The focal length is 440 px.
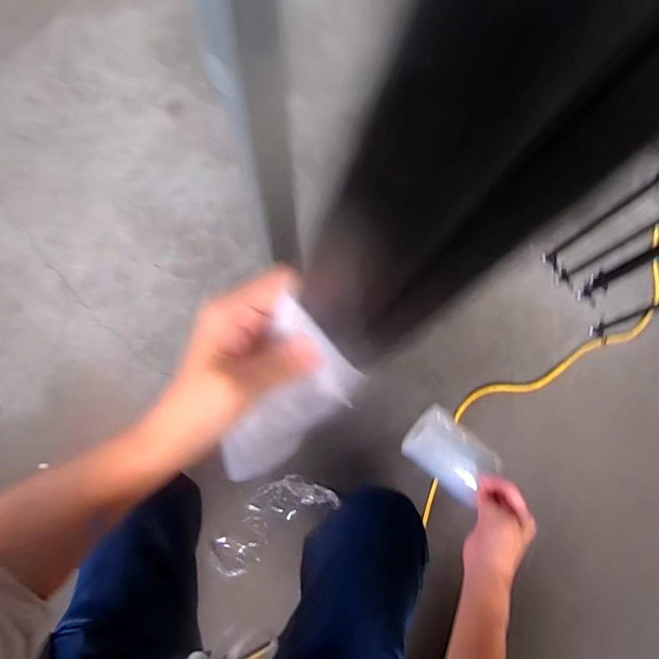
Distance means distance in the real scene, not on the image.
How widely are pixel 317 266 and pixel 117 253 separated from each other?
485mm

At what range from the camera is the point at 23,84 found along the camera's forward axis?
3.959 ft

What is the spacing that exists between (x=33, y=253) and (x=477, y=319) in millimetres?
1072

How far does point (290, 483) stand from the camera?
915mm

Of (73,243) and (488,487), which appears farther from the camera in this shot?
(73,243)

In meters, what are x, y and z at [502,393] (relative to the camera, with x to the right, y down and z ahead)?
(0.390, 0.144, 0.998)

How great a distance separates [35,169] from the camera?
113.6cm

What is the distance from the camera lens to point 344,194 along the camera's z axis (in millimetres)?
1022

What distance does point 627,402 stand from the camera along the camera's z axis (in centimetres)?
105.0

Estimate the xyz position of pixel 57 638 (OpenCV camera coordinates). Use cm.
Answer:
(-30.5, 34.6, 49.5)

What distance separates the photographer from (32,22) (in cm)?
124.7

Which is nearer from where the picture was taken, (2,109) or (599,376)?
(599,376)

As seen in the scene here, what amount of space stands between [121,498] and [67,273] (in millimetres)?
955

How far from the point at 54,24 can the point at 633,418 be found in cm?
186.0

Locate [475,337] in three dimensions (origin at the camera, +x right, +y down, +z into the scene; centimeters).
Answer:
(33.8, 1.9, 102.3)

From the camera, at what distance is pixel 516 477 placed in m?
0.91

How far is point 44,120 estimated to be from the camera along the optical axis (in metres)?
1.20

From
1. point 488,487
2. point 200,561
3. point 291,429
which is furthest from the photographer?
point 200,561

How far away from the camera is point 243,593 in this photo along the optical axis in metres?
0.86

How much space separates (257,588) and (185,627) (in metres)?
0.28

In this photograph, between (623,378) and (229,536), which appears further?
(623,378)

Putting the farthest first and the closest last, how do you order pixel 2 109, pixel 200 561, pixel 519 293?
1. pixel 2 109
2. pixel 519 293
3. pixel 200 561

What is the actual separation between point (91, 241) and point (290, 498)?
765 mm
